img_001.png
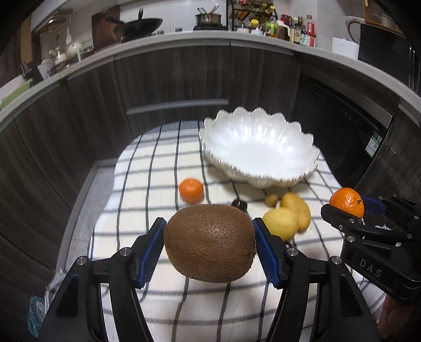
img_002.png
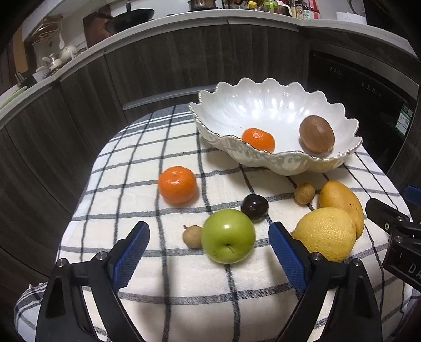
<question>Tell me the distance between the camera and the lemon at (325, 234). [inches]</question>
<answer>Approximately 3.8 inches</answer>
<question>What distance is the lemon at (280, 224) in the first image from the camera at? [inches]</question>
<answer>Approximately 8.6 inches</answer>
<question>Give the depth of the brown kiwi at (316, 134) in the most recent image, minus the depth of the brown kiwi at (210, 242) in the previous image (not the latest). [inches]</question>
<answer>4.1 inches</answer>
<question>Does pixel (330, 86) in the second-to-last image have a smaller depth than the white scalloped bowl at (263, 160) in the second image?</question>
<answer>No</answer>
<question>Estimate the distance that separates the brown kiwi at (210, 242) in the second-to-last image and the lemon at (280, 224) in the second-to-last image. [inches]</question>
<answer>Approximately 6.8 inches</answer>
